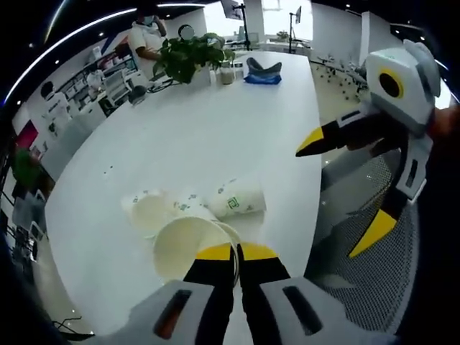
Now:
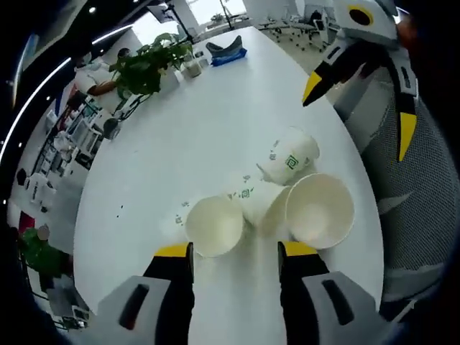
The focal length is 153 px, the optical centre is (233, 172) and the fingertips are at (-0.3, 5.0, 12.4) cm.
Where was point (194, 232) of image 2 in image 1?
[138, 214]
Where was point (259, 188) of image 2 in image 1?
[195, 209]
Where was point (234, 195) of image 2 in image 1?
[177, 204]
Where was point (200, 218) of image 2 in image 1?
[145, 207]
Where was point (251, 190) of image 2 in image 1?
[188, 207]
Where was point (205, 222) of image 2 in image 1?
[146, 211]
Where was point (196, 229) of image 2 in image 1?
[140, 213]
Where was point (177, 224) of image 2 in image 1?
[132, 203]
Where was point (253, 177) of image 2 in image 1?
[197, 199]
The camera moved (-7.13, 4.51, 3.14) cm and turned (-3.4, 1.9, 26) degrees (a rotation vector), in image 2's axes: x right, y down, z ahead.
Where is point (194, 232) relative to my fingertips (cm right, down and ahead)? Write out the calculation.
In image 1: (138, 214)
Lens distortion: too large to triangulate
Depth by eye ≈ 16.8 cm
Right of the camera ≈ -4.7 cm
Down from the camera ≈ 7.2 cm
Offset = (right, down, depth) − fingertips = (-4.7, 7.2, 16.8) − (-0.3, 5.0, 12.4) = (-4.4, 2.2, 4.4) cm
Is that point where the fingertips would close? no
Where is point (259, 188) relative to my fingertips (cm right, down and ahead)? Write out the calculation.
In image 1: (195, 209)
Lens distortion: small
Without the rotation = (195, 209) rotated by (3.4, -1.9, -26) degrees = (208, 214)
Parallax in x = 208 − 259 = -51 px
Pixels from centre = 208 − 233 = -25 px
Depth = (focal length × move right − pixels from centre × move ahead) ÷ parallax = (153 × (-7.13) − (-25) × 3.14) ÷ (-51) = (-1090.89 − (-78.5)) ÷ (-51) = -1012.39 ÷ (-51) = 19.9 cm
Right of the camera = (x − centre x) × depth ÷ focal length = (259 − 233) × 19.9 ÷ 153 = 3.4 cm
Down from the camera = (y − centre y) × depth ÷ focal length = (188 − 172) × 19.9 ÷ 153 = 2.1 cm
Offset = (right, down, depth) − fingertips = (3.4, 2.1, 19.9) − (-0.3, 5.0, 12.4) = (3.7, -2.9, 7.5) cm
Is that point where the fingertips would close? no
